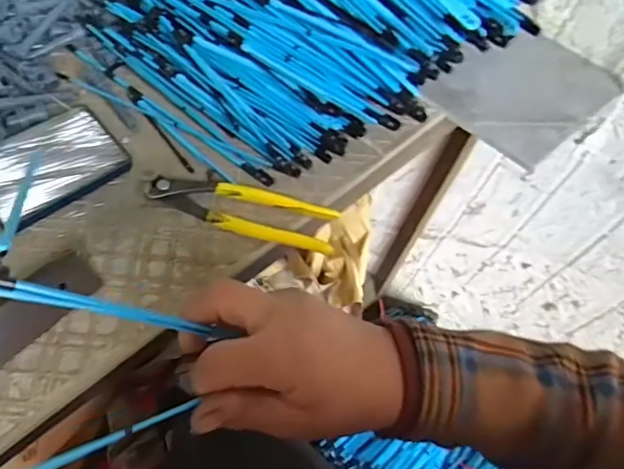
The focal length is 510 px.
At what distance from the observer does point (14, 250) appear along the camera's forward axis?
0.38 m

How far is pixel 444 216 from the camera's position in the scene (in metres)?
0.92

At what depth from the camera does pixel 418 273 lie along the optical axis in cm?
105.7

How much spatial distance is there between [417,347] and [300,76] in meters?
0.28

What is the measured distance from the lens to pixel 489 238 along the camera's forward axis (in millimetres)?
879

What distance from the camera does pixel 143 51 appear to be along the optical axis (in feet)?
1.65

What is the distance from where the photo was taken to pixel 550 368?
307mm

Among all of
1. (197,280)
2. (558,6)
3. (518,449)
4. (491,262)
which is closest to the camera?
(518,449)

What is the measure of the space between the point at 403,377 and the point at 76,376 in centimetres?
22.4

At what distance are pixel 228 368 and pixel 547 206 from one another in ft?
2.12

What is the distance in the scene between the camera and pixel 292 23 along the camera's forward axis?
470 millimetres

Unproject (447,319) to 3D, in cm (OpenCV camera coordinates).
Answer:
(25.0, 15.9, 106.2)

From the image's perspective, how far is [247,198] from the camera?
1.459 ft

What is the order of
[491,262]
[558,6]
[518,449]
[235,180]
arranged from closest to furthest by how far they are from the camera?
[518,449], [235,180], [558,6], [491,262]

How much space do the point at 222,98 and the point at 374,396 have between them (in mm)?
325

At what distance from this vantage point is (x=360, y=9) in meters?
0.46

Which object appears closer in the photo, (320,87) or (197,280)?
(197,280)

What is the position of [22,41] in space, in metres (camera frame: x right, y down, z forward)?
(-0.308, -0.205, 0.487)

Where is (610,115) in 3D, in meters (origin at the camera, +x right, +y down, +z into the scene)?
(0.322, -0.135, 0.623)

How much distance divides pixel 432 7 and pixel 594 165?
1.183 ft

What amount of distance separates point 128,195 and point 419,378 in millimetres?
288

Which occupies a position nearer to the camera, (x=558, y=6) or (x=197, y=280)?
(x=197, y=280)
